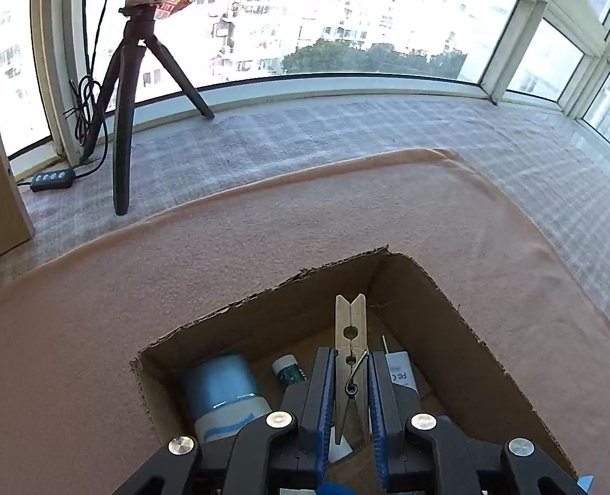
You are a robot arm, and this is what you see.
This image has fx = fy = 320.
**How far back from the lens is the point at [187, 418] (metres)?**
0.164 metres

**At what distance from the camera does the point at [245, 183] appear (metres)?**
0.321 metres

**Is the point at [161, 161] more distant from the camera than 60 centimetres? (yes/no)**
No

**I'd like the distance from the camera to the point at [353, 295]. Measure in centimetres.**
21.6 centimetres

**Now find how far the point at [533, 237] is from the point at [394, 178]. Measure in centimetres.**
19.4 centimetres

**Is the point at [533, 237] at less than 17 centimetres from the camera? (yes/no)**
No

